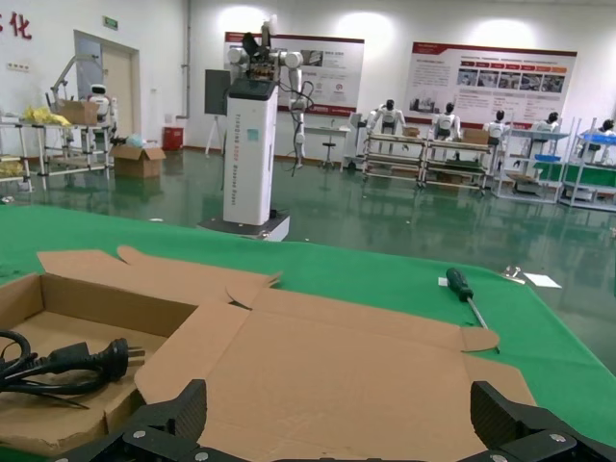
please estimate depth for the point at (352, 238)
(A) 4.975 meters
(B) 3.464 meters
B
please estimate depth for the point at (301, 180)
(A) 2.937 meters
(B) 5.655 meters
B
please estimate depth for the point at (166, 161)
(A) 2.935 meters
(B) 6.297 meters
B
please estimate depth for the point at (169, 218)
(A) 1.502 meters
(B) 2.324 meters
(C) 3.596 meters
C
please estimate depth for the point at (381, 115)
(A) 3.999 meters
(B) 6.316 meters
B
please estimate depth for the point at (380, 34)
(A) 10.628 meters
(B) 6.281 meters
B
